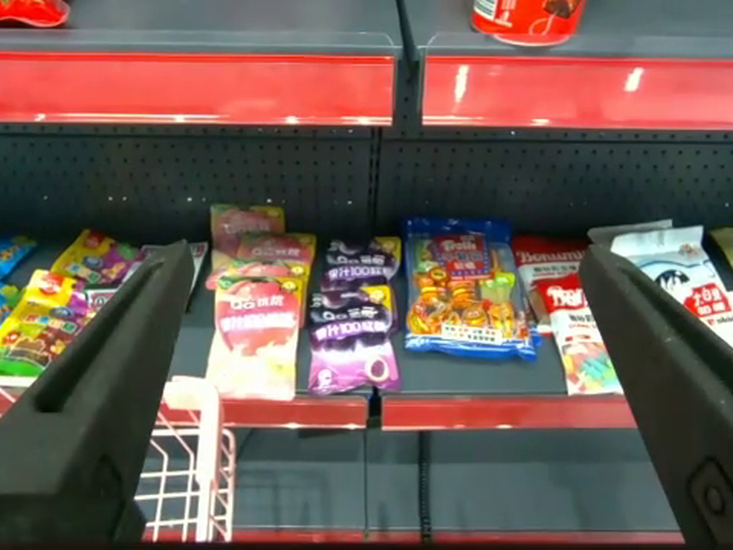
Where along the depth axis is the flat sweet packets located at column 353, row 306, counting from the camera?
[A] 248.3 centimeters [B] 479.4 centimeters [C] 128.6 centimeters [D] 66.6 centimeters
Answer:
D
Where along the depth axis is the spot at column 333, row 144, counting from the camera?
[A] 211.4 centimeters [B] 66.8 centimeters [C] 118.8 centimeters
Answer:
B
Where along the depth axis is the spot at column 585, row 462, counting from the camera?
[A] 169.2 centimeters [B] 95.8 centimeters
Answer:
B
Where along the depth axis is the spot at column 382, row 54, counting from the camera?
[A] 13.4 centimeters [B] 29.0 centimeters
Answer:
B
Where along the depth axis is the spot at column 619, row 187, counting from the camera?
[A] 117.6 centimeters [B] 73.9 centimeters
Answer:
B
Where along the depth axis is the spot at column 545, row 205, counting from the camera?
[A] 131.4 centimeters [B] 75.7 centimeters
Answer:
B
